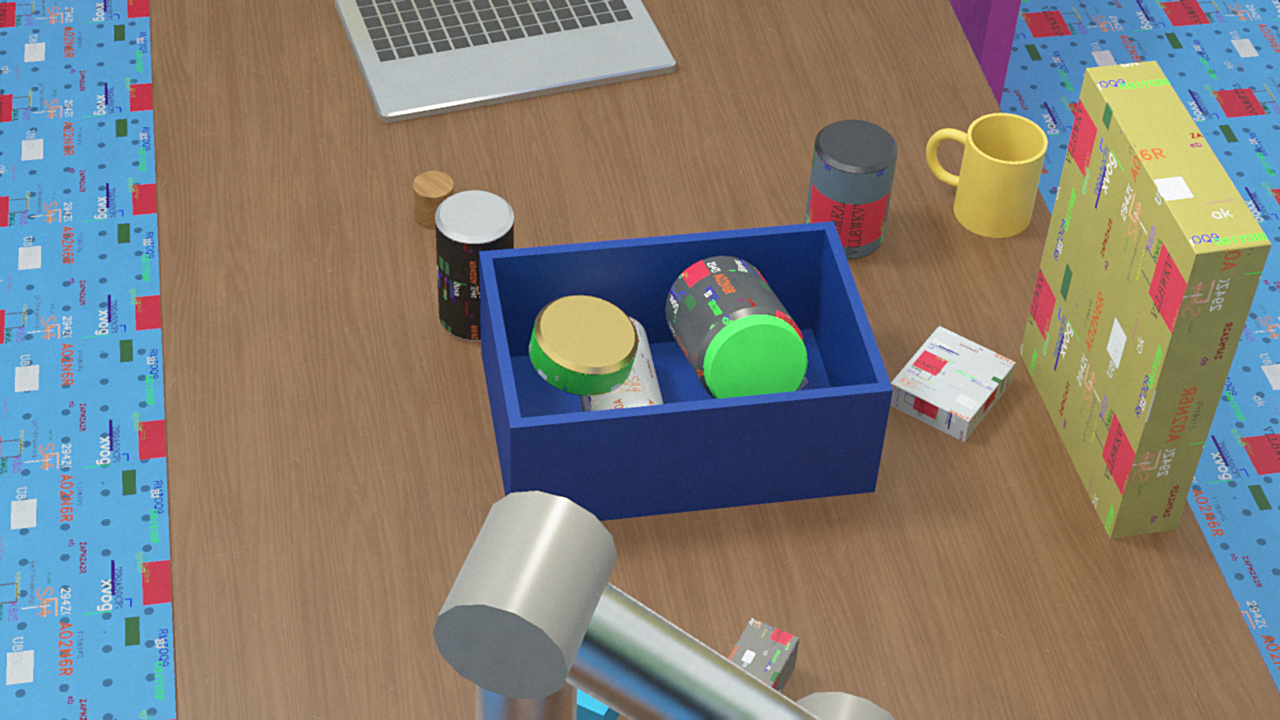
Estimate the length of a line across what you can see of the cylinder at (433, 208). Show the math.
Physical size ≈ 5.3 cm
Opposite edges: (433, 171), (433, 229)
Size in the image = 229 − 171 = 58 px
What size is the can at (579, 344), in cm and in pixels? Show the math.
Physical size ≈ 8.3 cm
Opposite edges: (533, 333), (634, 358)
Size in the image = √((634 − 533)² + (358 − 333)²) = 104 px
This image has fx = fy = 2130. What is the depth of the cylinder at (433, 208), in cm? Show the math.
Depth = focal length × physical size ÷ size in the image = 2130 × 5.3 ÷ 58 = 194.6 cm
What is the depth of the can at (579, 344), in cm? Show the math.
Depth = focal length × physical size ÷ size in the image = 2130 × 8.3 ÷ 104 = 170.0 cm
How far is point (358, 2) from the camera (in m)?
2.172
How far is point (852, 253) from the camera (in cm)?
193.6
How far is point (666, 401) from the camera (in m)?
1.807
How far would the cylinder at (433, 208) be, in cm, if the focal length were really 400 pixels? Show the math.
Depth = focal length × physical size ÷ size in the image = 400 × 5.3 ÷ 58 = 36.6 cm
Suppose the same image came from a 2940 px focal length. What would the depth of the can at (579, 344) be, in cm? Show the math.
Depth = focal length × physical size ÷ size in the image = 2940 × 8.3 ÷ 104 = 234.6 cm
